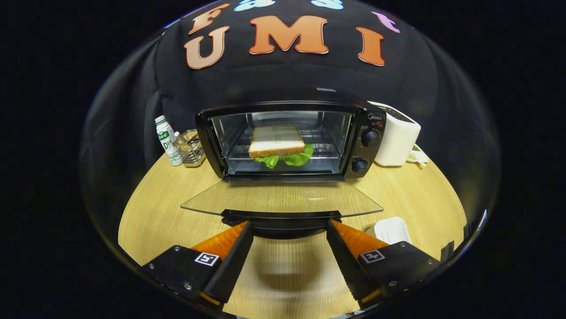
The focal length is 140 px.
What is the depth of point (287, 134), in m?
0.28
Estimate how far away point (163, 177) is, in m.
0.34
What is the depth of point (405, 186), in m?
0.28
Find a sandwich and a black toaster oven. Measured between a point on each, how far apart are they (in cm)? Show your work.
Sandwich: pixel (277, 144), depth ≈ 25.1 cm
Black toaster oven: pixel (338, 123), depth ≈ 27.6 cm
Gap in the image plane ≈ 13.6 cm
Depth gap = 27.6 - 25.1 = 2.5 cm
Straight-line distance = sqrt(gap in the image plane^2 + depth gap^2) = sqrt(13.6^2 + 2.5^2) = 13.8 cm
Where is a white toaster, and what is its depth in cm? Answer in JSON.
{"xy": [401, 131], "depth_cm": 26.6}
